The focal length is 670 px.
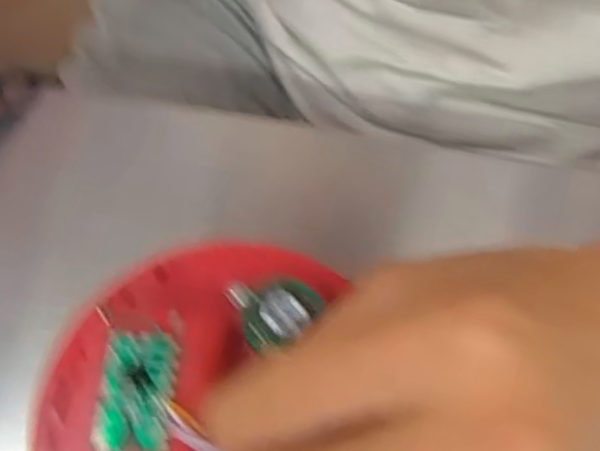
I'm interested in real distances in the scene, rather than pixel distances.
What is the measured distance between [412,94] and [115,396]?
245mm

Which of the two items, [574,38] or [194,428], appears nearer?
[194,428]

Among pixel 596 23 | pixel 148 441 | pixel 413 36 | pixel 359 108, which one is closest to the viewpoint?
pixel 148 441

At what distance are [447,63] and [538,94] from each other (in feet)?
0.163

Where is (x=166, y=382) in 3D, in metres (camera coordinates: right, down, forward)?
(-0.041, 0.048, 0.204)

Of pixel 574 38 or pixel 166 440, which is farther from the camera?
pixel 574 38

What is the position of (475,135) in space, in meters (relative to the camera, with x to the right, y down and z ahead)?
(0.098, -0.050, 0.379)

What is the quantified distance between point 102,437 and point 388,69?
253 millimetres

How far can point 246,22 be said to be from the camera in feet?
1.402

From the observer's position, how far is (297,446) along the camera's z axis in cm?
16.2

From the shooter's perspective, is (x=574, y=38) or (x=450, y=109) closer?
(x=574, y=38)

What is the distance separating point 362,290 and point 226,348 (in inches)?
1.92

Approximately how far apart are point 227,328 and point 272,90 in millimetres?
251

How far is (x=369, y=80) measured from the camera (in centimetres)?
37.7

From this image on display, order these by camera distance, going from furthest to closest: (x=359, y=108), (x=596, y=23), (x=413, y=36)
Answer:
(x=359, y=108), (x=413, y=36), (x=596, y=23)

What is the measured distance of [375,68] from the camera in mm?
372

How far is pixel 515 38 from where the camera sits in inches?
13.38

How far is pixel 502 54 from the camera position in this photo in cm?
34.8

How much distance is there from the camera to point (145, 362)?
207 millimetres

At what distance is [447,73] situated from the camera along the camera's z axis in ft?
1.195

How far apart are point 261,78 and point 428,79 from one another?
0.117 meters

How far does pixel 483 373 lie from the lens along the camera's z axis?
148mm

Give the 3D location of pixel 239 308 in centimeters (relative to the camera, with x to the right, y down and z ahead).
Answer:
(-2.0, 2.8, 22.5)
